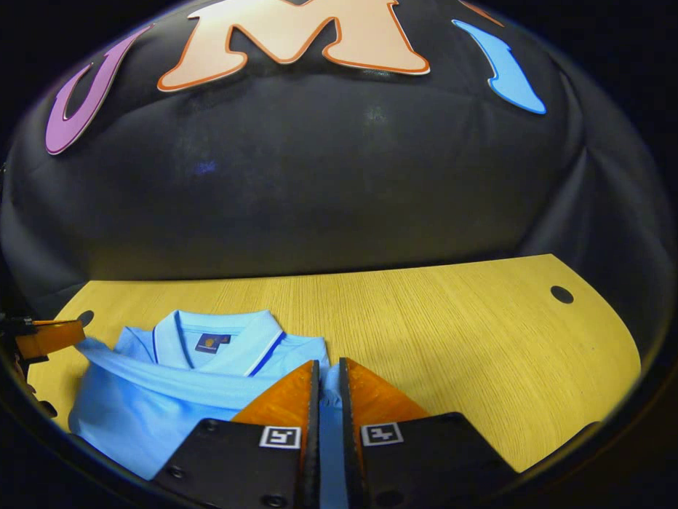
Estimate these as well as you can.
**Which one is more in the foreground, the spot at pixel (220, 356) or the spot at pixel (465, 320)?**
The spot at pixel (220, 356)

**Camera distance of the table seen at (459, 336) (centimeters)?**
22.1 centimetres

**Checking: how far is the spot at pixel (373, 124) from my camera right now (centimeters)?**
24.6 centimetres

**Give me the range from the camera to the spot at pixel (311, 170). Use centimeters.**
26.4 centimetres

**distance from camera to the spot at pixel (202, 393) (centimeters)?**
14.4 centimetres

